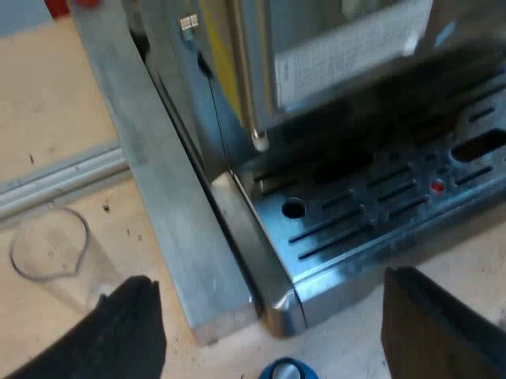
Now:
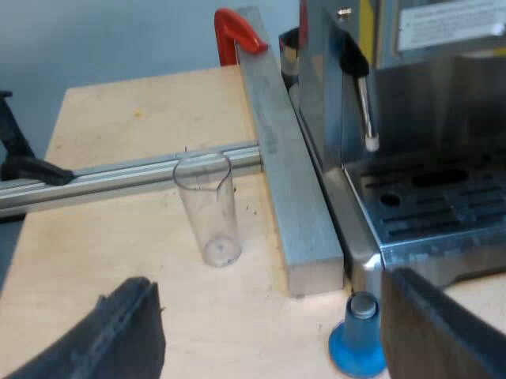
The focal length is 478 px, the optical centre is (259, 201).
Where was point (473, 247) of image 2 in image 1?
[390, 257]
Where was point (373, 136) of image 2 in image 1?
[261, 137]
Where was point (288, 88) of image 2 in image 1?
[144, 56]
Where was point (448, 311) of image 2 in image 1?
on the gripper
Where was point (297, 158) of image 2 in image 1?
[174, 165]
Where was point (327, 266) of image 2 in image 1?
[236, 312]
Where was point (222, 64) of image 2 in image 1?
[53, 15]
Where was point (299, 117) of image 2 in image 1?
[165, 101]
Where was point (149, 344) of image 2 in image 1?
on the gripper
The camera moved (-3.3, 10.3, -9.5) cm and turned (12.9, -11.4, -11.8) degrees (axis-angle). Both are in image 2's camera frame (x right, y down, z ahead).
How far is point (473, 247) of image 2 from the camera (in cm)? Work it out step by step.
Match in image 1: (390, 257)
Lens distortion: small
With the camera's turn undone = (390, 257) rotated by (-12.9, 11.4, 11.8) degrees = (483, 421)
Disparity in y = 421 - 247 = 174 px
Pixels from centre = 421 - 201 = 220 px
Depth = (focal length * move down - pixels from centre * move ahead) / disparity = (478 * 10.3 - 220 * (-9.5)) / 174 = (4923.4 - (-2090)) / 174 = 7013.4 / 174 = 40.3 cm
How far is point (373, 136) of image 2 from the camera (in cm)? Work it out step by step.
Match in image 1: (261, 137)
Lens distortion: small
With the camera's turn undone = (261, 137) rotated by (-12.9, 11.4, 11.8) degrees = (359, 256)
Disparity in y = 256 - 136 = 120 px
Pixels from centre = 256 - 201 = 55 px
Depth = (focal length * move down - pixels from centre * move ahead) / disparity = (478 * 10.3 - 55 * (-9.5)) / 120 = (4923.4 - (-522.5)) / 120 = 5445.9 / 120 = 45.4 cm
